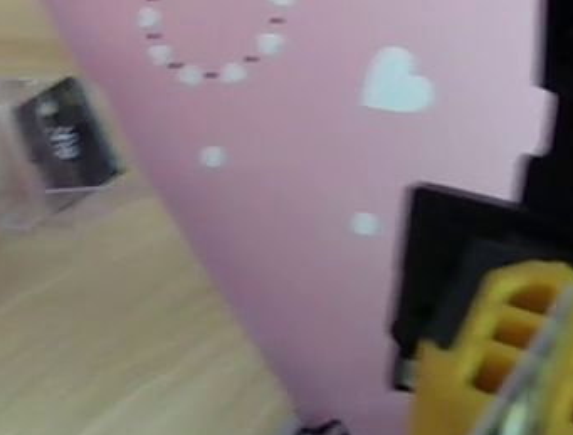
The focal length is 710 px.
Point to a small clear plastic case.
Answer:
(39, 146)

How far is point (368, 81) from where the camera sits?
691 mm

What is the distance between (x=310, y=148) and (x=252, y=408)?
26.6 centimetres

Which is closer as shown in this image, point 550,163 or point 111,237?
point 550,163

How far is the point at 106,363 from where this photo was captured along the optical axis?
1.535 ft

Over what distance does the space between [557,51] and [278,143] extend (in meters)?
0.583

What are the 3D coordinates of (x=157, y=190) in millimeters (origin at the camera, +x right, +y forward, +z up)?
(-138, 750, 31)

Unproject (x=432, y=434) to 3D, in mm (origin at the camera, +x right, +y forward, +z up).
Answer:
(26, 121, -38)

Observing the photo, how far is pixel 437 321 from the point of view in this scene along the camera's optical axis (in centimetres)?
13.6

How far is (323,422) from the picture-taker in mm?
736

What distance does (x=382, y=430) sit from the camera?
72.9 cm

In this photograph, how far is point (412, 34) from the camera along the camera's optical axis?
2.212ft

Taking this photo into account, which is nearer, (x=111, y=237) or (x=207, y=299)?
(x=111, y=237)

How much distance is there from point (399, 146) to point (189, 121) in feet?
0.720

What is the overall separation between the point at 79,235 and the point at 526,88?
430 millimetres

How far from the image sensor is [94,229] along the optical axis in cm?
55.2

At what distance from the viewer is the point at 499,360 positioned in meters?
0.126

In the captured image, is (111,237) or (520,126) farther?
(520,126)
